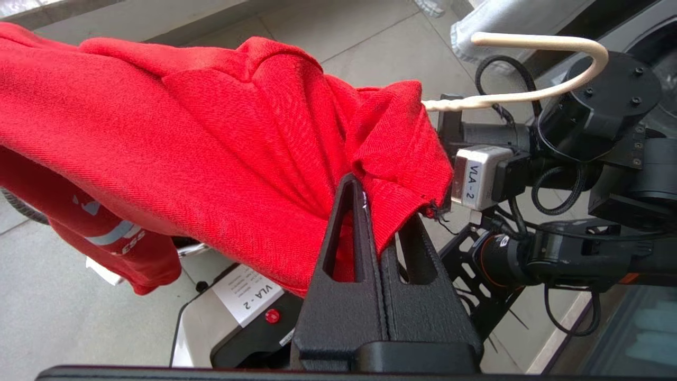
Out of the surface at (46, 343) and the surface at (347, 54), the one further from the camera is the surface at (347, 54).
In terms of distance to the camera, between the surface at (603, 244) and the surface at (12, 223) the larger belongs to the surface at (12, 223).
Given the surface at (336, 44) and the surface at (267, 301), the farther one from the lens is the surface at (336, 44).
